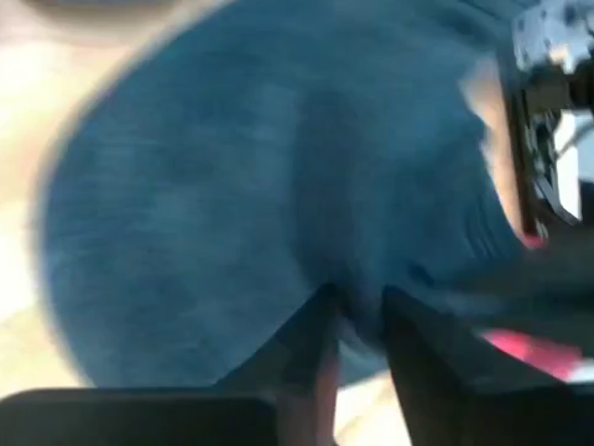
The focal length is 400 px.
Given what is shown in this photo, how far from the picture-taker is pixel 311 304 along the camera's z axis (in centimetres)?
9.2

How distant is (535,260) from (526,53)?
0.417 m

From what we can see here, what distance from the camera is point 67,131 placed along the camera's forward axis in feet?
0.669

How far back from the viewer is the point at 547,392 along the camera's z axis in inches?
1.51

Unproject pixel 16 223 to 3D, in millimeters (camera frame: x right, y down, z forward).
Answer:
(-135, 0, 200)

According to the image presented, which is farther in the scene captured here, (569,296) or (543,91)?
(543,91)

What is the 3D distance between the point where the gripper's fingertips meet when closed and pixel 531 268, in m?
0.058

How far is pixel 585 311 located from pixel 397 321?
75 mm

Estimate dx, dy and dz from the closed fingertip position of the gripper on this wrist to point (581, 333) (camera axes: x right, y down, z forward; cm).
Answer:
(7.1, 1.4, 0.9)

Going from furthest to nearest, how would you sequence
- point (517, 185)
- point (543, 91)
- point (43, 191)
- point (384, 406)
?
point (517, 185)
point (543, 91)
point (384, 406)
point (43, 191)

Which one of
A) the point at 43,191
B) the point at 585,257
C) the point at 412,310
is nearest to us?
the point at 412,310

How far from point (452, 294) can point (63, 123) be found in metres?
0.199

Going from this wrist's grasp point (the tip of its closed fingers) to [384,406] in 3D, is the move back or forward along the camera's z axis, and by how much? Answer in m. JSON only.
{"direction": "forward", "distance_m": 0.277}

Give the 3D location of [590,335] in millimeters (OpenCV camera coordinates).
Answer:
(90, 34, 116)

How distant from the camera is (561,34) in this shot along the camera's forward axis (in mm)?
424

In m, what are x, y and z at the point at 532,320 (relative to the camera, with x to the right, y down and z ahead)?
(0.075, 0.031, 0.122)

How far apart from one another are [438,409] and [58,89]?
0.721 ft

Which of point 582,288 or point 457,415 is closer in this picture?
point 457,415

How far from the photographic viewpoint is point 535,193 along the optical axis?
1.587ft

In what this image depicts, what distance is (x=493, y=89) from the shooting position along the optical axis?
0.437 m

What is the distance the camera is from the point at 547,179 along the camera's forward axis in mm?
478

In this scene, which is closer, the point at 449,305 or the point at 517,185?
the point at 449,305

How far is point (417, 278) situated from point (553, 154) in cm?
46.5

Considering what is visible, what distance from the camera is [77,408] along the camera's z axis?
0.036m

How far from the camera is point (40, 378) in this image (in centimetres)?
21.3

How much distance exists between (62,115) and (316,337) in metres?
0.193

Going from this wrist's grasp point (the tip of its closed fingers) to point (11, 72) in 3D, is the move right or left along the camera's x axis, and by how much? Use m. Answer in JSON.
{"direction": "left", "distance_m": 0.148}
